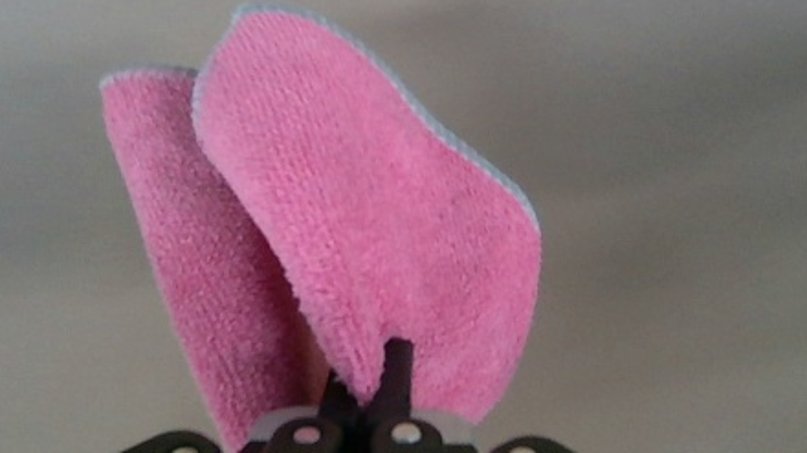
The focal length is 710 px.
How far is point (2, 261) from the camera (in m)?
0.445
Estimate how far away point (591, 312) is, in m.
0.528
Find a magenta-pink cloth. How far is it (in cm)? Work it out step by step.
Pixel: (402, 239)
Endpoints: (200, 74), (516, 365)
Apparent size = √((516 − 200)² + (365 − 74)²) = 430 px
Real size ≈ 11.0 cm
Distance from the camera = focal length × real size ÷ apparent size = 710 × 11.0 ÷ 430 = 18.2 cm
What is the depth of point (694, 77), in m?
0.483
